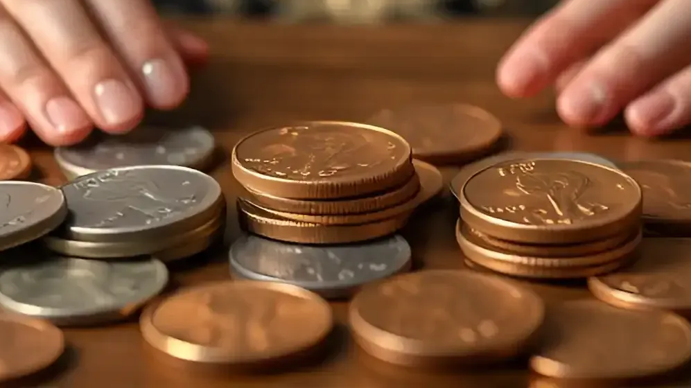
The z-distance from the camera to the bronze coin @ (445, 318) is 0.246 metres.
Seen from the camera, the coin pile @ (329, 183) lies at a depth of 0.269 metres.
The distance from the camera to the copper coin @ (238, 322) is 0.247 metres.
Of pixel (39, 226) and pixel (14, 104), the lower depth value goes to pixel (39, 226).
